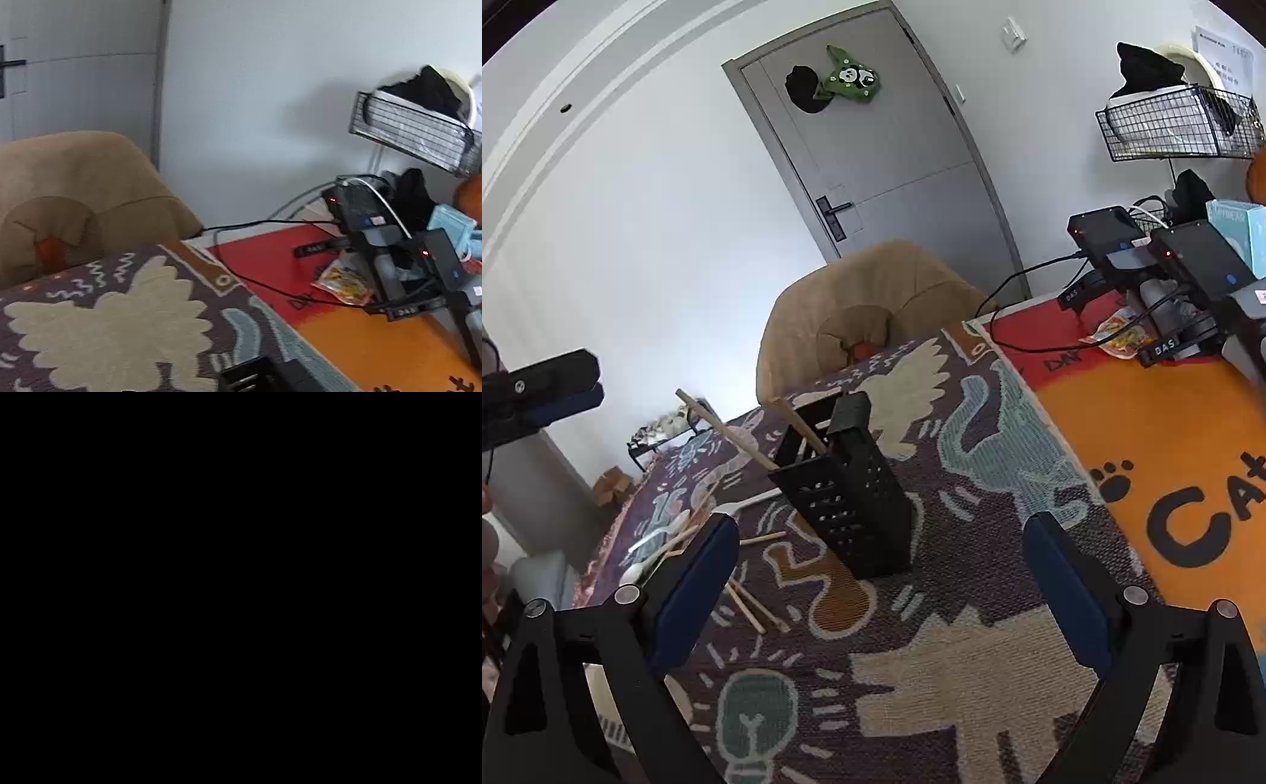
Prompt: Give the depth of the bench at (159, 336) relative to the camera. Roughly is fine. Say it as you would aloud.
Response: Forty-two centimetres

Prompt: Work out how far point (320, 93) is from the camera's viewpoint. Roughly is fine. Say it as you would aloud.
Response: One hundred centimetres

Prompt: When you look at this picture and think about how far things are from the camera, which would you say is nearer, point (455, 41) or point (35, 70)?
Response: Point (455, 41)

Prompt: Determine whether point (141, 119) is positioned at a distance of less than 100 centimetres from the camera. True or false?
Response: False

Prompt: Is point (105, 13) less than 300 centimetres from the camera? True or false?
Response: True

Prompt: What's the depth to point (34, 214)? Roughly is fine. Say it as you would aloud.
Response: Sixty-three centimetres

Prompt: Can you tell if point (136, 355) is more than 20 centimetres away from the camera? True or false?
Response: True

